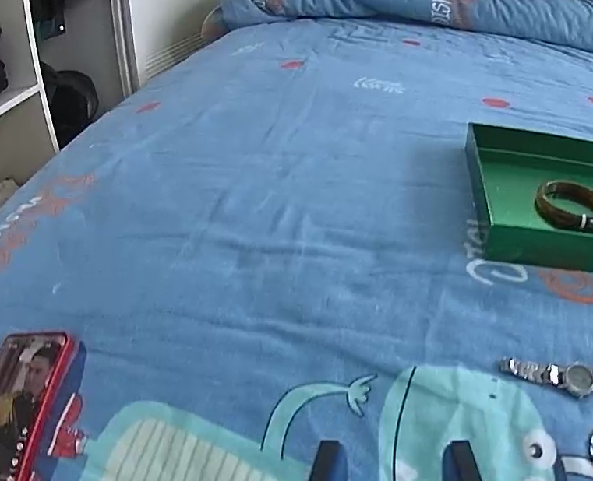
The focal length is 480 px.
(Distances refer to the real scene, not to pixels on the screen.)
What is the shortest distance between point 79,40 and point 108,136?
91.7 cm

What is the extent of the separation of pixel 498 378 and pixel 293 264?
17.3 cm

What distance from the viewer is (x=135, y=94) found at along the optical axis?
89.4 cm

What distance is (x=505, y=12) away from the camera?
1.124 metres

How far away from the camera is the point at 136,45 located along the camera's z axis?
1338mm

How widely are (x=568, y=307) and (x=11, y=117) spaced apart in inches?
53.93

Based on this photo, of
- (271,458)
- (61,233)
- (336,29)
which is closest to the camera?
(271,458)

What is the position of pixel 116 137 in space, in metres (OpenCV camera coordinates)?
(-0.270, -0.159, 0.668)

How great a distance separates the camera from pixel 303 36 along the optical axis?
3.588ft

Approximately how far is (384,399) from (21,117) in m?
1.276

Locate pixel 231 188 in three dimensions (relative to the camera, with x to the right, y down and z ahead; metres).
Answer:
(-0.066, -0.052, 0.475)

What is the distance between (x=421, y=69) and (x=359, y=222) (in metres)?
0.531

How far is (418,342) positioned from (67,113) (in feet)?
4.546

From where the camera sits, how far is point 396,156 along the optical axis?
19.82 inches

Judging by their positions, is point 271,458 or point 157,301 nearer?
point 271,458

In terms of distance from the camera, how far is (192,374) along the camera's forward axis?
11.57 inches

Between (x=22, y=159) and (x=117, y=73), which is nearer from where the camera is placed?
(x=22, y=159)

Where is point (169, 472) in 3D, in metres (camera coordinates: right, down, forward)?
(-0.077, 0.126, 0.242)

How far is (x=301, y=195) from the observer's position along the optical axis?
0.447 metres

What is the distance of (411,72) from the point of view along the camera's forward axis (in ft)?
2.592

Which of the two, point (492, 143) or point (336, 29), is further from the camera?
point (336, 29)

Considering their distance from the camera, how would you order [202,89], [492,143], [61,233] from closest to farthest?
[61,233] → [492,143] → [202,89]

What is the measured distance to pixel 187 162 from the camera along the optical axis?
54.5 centimetres
